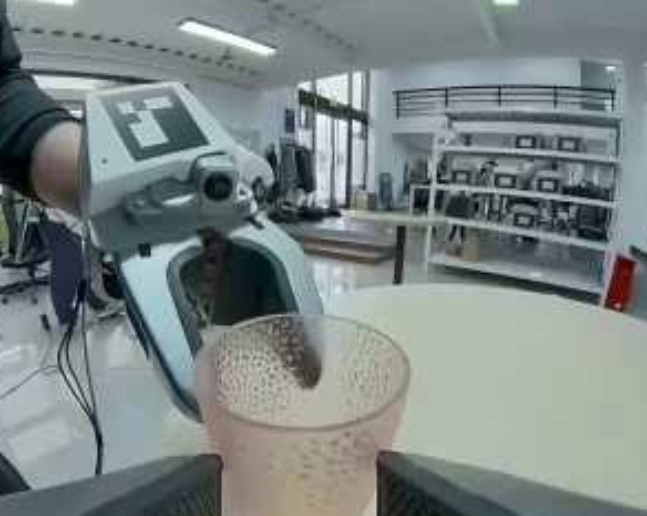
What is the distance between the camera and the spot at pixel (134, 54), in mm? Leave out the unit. 3811
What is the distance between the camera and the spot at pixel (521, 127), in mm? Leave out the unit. 3355
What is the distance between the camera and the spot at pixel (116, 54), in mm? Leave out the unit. 3630
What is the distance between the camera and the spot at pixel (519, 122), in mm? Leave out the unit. 3360
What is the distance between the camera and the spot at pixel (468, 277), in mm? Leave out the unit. 3780
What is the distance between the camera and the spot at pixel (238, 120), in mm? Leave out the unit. 5481
